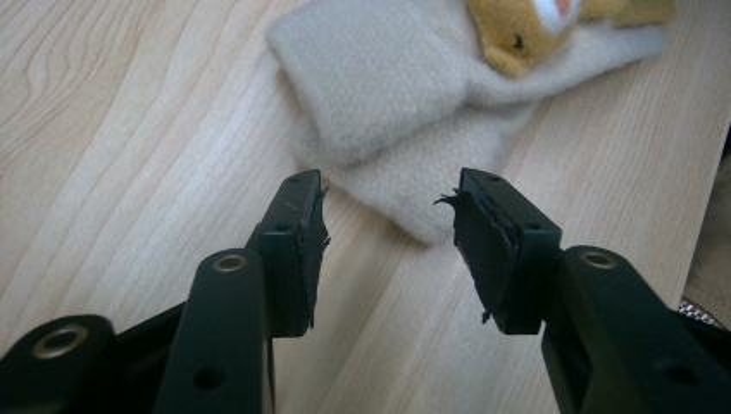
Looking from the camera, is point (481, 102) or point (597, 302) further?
point (481, 102)

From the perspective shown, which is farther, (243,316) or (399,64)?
(399,64)

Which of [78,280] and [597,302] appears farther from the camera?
[78,280]

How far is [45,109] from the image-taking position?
0.152 m

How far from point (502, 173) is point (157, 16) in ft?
0.559

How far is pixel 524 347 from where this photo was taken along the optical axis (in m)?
0.144

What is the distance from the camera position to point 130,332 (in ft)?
0.220

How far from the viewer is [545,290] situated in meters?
0.080

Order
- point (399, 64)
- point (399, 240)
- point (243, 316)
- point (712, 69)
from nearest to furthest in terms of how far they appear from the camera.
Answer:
point (243, 316) → point (399, 64) → point (399, 240) → point (712, 69)

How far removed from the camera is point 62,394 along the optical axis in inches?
1.90

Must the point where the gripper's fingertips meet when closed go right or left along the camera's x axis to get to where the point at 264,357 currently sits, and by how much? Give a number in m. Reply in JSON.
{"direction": "left", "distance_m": 0.019}

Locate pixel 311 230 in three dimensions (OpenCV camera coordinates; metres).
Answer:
(-0.013, 0.005, 0.088)

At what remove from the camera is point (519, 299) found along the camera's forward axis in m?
0.080

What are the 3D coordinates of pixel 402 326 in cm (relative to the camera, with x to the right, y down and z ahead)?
(1.4, 4.5, 14.2)

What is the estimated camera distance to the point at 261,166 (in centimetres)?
15.4

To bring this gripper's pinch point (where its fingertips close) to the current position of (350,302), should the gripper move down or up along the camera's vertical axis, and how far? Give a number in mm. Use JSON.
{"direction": "down", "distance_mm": 41}

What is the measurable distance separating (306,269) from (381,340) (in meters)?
0.071

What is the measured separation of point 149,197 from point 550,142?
0.173m

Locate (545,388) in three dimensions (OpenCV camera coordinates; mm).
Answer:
(68, 69, 141)

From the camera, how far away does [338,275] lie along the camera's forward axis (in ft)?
0.476

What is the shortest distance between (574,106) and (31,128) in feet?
0.772

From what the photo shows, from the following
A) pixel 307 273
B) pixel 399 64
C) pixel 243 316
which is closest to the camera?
pixel 243 316

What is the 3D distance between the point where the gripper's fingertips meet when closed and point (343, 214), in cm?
4.7

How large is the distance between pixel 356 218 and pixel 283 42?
0.241 feet

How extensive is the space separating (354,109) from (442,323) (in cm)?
8.6

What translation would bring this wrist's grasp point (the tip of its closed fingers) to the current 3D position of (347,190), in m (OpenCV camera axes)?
(-0.011, -0.001, 0.030)

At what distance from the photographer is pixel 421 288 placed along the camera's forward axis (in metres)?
0.147
